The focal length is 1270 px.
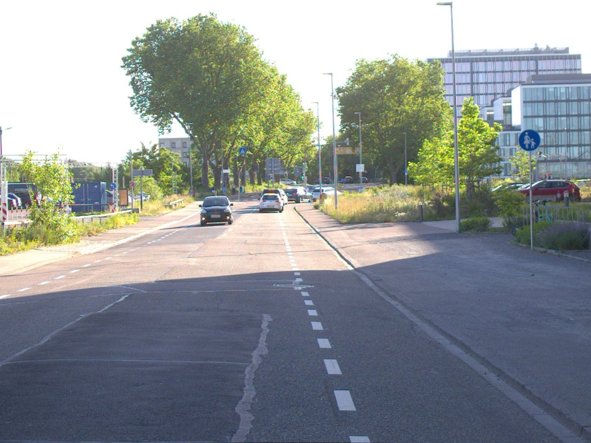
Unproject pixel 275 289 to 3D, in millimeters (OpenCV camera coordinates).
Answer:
(-365, 1217, 22836)

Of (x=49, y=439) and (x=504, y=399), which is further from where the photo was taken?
(x=504, y=399)

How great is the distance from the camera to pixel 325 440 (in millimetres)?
8220

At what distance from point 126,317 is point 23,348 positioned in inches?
121

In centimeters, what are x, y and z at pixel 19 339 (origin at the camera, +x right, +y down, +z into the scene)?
(-312, 133, 1431)

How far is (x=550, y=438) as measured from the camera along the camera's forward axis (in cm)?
863

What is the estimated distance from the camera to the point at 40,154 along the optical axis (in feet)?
164

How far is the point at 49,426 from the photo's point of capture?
8.43 meters

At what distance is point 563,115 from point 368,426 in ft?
86.2

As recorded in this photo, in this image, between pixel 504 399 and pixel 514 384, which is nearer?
pixel 504 399

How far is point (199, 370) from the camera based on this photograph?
36.7 feet

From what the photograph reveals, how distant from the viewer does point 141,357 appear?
12034 mm

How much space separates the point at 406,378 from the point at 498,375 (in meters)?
1.07

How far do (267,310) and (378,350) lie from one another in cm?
502

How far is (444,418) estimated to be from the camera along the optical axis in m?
9.35

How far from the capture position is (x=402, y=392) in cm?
1048

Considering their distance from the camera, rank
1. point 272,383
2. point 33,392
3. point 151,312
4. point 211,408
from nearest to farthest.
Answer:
point 211,408 < point 33,392 < point 272,383 < point 151,312

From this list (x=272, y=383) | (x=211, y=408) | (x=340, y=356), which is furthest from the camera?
(x=340, y=356)

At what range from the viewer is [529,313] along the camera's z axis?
17.5 metres

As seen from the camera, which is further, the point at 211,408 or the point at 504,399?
the point at 504,399

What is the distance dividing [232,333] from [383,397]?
14.8 ft

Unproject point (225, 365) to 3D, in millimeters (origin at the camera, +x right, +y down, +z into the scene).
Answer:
(-644, 1316, 11655)

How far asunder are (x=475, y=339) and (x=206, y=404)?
235 inches
